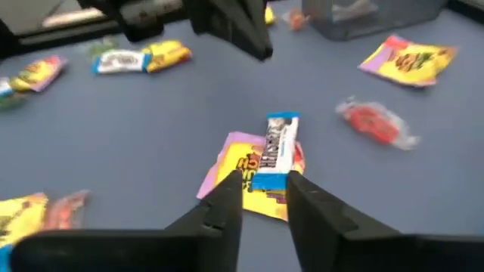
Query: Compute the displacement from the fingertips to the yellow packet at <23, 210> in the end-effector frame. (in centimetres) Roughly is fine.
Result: Move 20 cm left, 8 cm down and 8 cm forward.
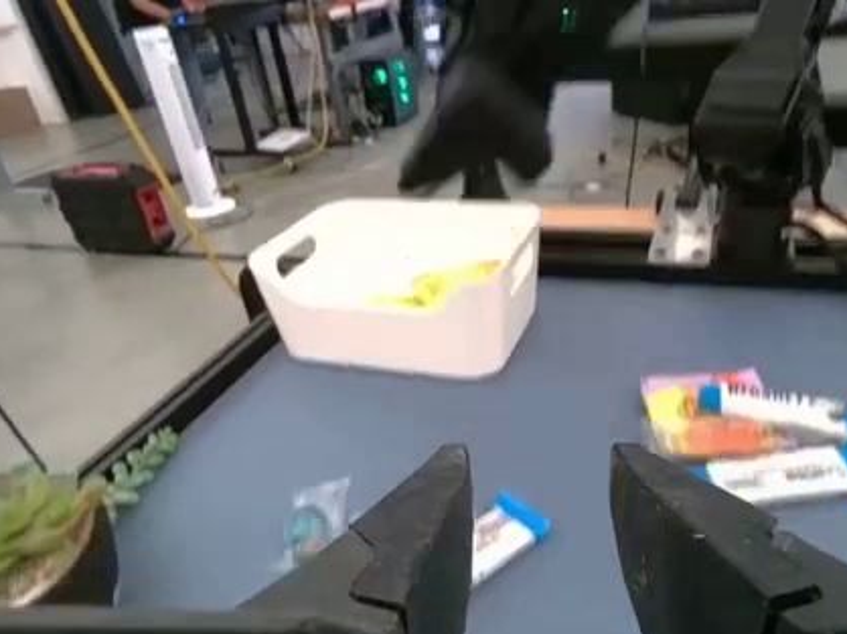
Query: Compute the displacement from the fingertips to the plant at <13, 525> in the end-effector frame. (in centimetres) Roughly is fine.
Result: Move 20 cm left, 10 cm down and 13 cm forward.
